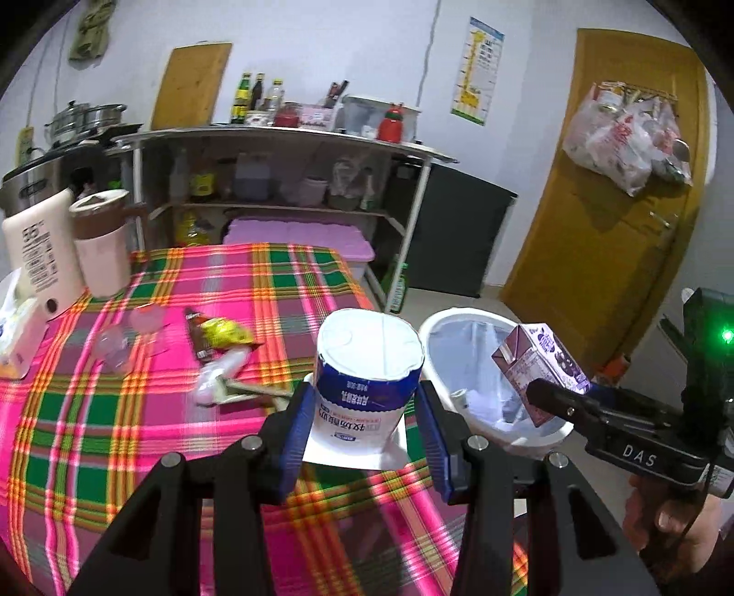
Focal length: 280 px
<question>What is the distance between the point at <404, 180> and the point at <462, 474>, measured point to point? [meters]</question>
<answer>The real-world distance between the point at <404, 180> and the point at <462, 474> is approximately 1.289 meters.</answer>
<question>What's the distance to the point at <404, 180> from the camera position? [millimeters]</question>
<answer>The estimated depth of the point at <404, 180> from the camera is 1164 millimeters.</answer>
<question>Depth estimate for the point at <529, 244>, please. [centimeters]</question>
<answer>From where the picture was taken, the point at <529, 244> is about 140.5 centimeters away.</answer>
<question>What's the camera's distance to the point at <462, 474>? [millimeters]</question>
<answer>From the lens, the point at <462, 474> is about 65 millimeters away.</answer>
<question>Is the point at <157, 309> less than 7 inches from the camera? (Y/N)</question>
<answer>N.</answer>
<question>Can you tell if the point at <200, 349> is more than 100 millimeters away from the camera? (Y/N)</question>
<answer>Y.</answer>
